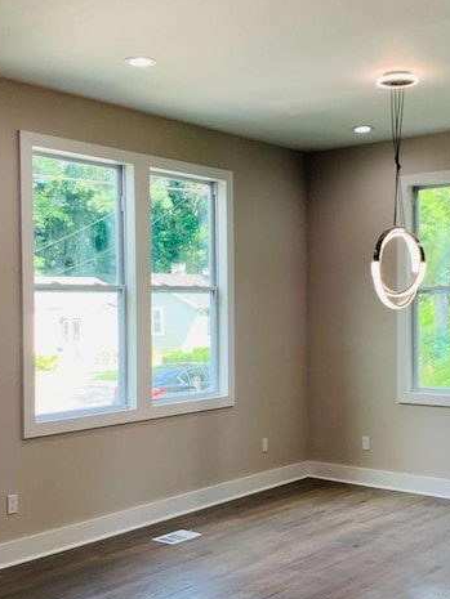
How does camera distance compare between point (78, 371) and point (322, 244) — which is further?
point (322, 244)

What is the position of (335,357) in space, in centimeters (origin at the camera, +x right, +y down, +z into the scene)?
(94, 49, 682)

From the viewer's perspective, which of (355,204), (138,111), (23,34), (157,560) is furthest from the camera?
(355,204)

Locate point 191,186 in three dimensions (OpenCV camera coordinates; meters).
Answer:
(-0.24, -0.83, 6.01)

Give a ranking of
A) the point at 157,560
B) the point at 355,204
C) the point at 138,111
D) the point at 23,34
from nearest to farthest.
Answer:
1. the point at 23,34
2. the point at 157,560
3. the point at 138,111
4. the point at 355,204

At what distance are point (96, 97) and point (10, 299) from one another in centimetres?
139

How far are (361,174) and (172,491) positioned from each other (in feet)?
9.75

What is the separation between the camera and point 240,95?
5.08 m

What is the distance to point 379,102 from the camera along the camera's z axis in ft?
17.2

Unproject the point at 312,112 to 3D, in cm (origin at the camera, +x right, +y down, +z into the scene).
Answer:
(60, -126, 553)

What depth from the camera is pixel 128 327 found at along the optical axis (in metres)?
5.41

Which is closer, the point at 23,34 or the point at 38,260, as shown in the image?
the point at 23,34

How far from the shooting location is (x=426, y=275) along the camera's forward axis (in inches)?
250

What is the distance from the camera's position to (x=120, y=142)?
5355 mm

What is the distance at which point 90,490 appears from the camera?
5.08 metres

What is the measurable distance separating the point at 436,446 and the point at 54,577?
10.4 feet

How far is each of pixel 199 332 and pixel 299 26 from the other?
2782 millimetres

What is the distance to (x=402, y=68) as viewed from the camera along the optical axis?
448cm

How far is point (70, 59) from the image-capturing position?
430 cm

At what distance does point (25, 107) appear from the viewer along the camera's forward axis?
15.7 ft

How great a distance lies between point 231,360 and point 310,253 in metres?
1.36

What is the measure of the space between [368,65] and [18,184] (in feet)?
6.81
